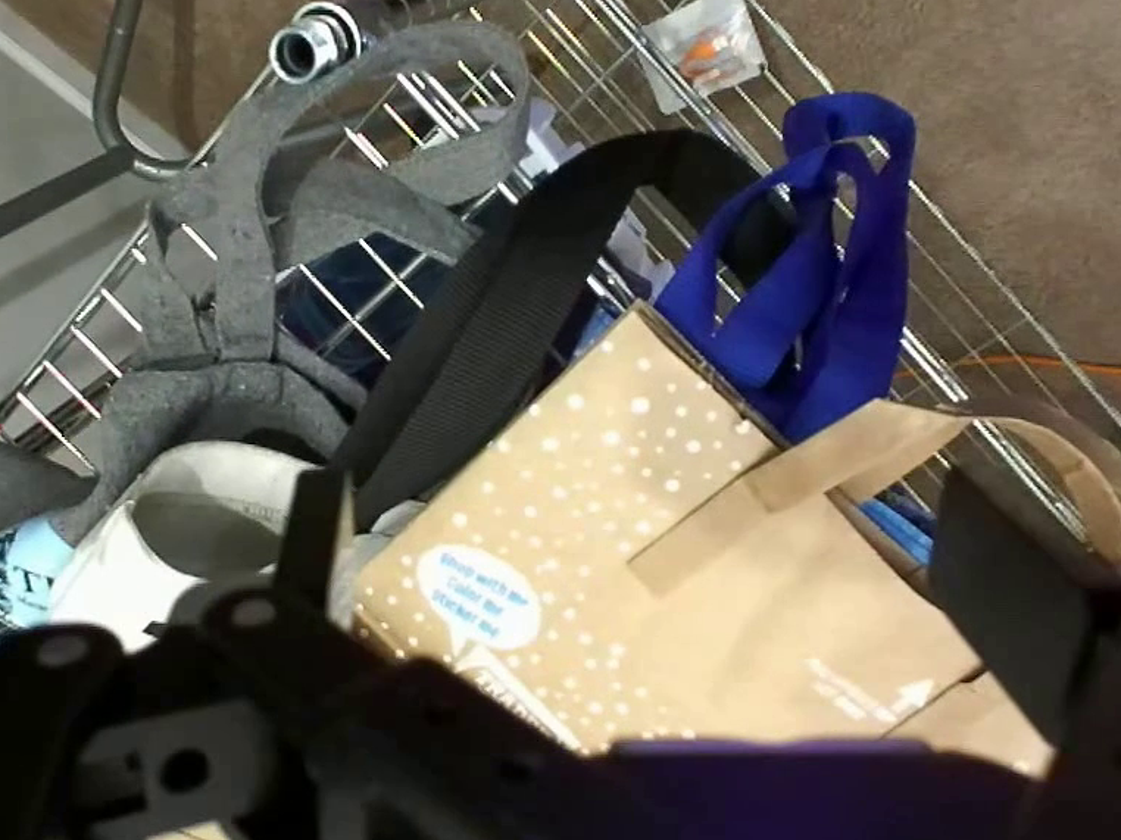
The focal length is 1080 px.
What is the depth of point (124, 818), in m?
0.113
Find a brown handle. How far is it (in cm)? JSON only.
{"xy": [840, 455], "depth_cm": 36.5}
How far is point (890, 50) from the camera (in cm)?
125.6
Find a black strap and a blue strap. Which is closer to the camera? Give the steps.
Black strap: pixel (518, 294), depth ≈ 39.9 cm
Blue strap: pixel (877, 265), depth ≈ 46.6 cm
Compare the depths: 39.9 < 46.6
Answer: black strap
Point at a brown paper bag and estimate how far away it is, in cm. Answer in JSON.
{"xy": [561, 517], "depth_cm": 41.3}
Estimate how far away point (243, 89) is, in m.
1.524
